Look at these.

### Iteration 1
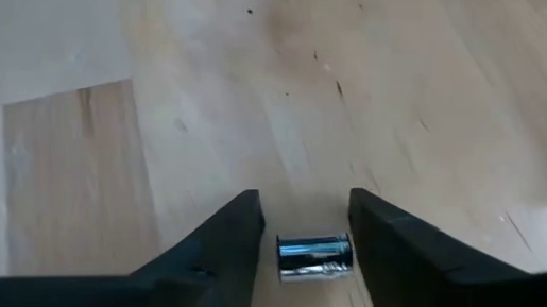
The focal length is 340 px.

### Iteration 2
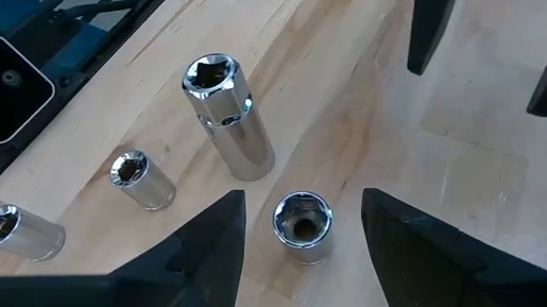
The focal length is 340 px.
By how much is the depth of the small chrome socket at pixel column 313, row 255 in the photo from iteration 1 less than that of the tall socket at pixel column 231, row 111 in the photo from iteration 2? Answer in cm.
2.3

